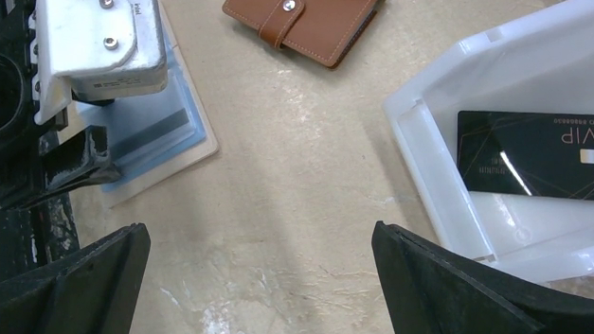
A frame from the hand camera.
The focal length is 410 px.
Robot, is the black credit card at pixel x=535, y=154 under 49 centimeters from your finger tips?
Yes.
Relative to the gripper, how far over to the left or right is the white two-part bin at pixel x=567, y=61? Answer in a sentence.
With respect to the gripper tips, the lateral displacement of the white two-part bin at pixel x=567, y=61 is 19 centimeters to the right.
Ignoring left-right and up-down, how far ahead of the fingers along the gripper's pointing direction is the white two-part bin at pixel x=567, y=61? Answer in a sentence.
Only counting the approach direction, the white two-part bin at pixel x=567, y=61 is forward of the fingertip plane by 13 centimeters.
